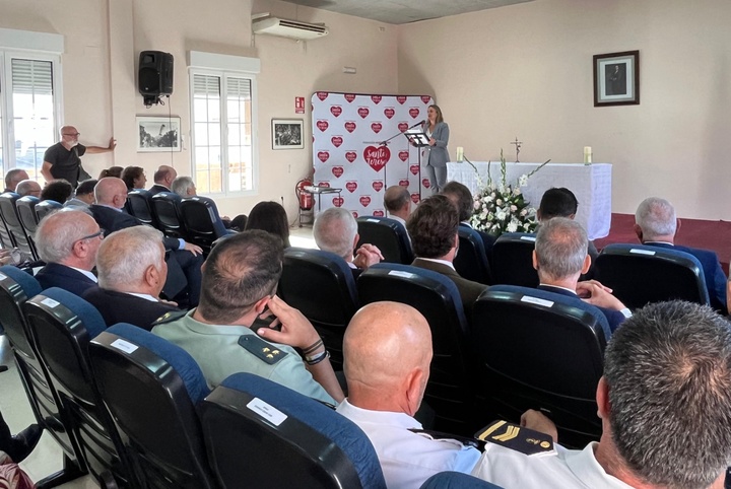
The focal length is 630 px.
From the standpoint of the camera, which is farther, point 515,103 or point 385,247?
point 515,103

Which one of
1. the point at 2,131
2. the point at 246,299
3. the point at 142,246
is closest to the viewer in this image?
the point at 246,299

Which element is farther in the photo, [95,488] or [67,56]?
[67,56]

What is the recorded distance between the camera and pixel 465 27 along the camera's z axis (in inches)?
411

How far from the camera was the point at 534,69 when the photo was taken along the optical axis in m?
9.62

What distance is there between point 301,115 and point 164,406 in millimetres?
9235

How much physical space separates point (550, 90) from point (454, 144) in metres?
1.96

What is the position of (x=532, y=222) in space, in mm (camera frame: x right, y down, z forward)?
(1461, -191, 5547)

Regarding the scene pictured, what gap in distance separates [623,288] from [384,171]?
813 cm

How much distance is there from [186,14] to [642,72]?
6163 mm

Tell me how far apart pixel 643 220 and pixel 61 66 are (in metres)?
6.75

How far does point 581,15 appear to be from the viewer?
8992mm

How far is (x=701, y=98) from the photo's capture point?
796 centimetres

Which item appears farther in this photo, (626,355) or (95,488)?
(95,488)

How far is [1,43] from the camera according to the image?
22.7ft

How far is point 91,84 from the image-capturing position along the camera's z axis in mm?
7660

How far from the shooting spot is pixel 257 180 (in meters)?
9.75

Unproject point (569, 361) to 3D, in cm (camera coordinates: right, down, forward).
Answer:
(58, 34, 182)

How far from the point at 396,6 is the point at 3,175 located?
612 cm

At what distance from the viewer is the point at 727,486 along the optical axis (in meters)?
1.16

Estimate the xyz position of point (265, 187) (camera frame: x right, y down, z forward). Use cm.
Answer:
(-156, -89, 988)

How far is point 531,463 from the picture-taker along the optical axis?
1.05 m

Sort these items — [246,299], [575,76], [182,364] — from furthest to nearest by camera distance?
[575,76], [246,299], [182,364]
